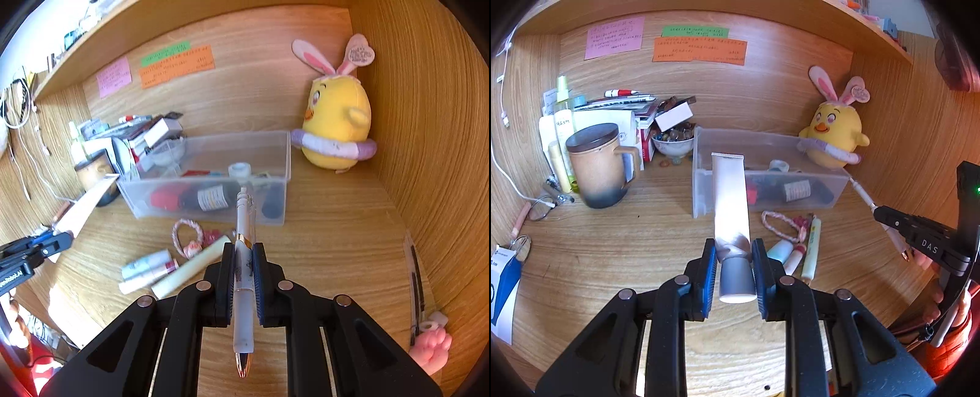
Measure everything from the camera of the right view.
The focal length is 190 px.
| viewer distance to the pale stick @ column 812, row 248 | 0.228 meters |
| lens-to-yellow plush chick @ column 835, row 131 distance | 0.369 meters |
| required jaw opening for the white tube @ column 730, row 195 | 0.024 meters |
